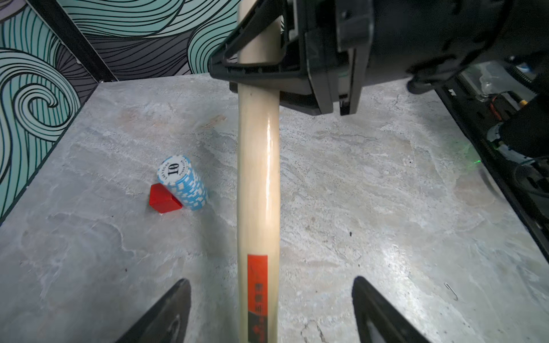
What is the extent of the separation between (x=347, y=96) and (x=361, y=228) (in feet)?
0.59

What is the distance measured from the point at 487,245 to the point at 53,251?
558 mm

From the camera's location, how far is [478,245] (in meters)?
0.22

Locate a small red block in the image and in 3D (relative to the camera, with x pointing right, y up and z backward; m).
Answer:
(162, 199), at (-0.147, -0.030, -0.261)

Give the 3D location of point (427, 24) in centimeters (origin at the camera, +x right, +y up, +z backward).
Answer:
(6.7, 6.0, -8.2)

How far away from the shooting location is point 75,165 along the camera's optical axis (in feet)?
1.13

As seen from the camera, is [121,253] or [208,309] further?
[121,253]

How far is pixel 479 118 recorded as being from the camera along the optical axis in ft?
0.97

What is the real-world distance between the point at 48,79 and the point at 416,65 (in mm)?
633

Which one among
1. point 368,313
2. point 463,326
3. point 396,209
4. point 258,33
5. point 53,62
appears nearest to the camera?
point 368,313

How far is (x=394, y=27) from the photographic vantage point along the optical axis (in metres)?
0.09

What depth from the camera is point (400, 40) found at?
0.09 m

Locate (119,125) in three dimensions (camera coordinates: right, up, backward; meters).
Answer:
(-0.304, 0.093, -0.386)

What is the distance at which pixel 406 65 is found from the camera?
0.09 metres

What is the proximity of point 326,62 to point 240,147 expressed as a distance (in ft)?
0.24

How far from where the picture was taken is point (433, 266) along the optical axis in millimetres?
216

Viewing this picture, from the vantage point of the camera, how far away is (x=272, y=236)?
133 mm
